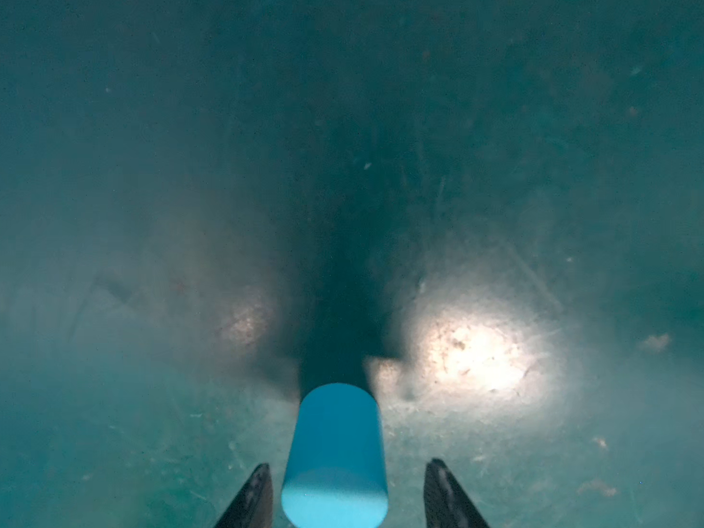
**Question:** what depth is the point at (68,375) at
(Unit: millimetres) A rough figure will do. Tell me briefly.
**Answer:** The camera sees the point at (68,375) at a depth of 112 mm.

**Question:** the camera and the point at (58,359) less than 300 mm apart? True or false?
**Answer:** True.

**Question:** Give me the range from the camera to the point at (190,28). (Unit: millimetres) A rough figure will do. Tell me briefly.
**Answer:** The distance between the lens and the point at (190,28) is 78 mm.

